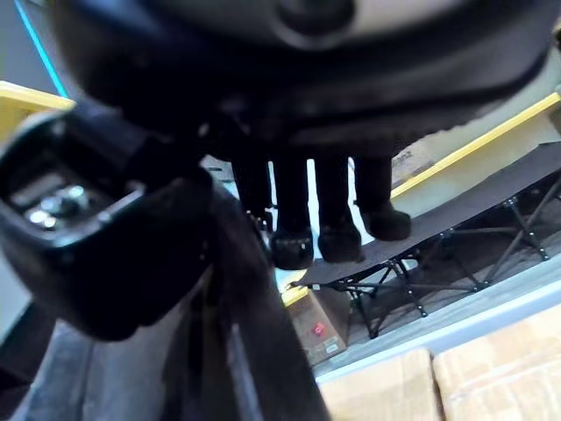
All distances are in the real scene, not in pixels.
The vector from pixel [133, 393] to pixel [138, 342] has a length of 0.4 inches.
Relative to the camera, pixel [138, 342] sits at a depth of 2.4 inches.
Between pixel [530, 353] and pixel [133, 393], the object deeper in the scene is pixel [530, 353].
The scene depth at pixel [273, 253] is 3.7 inches.
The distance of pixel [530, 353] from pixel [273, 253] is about 12.3 inches.
